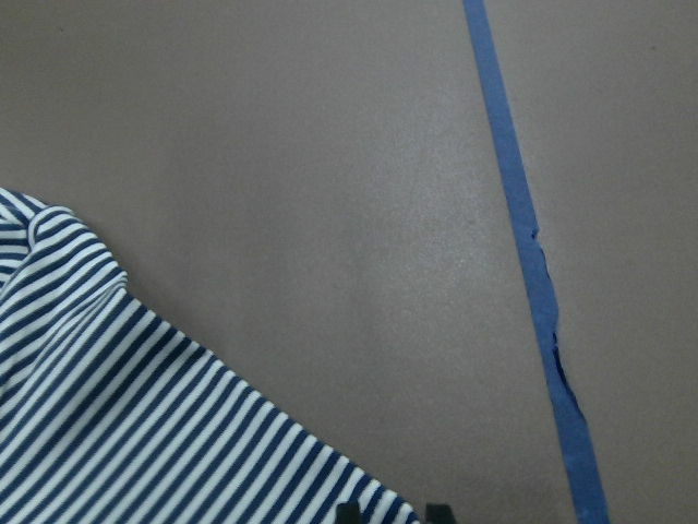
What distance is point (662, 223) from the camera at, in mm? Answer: 196
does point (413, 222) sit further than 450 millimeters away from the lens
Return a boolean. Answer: false
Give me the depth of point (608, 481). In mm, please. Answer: 159
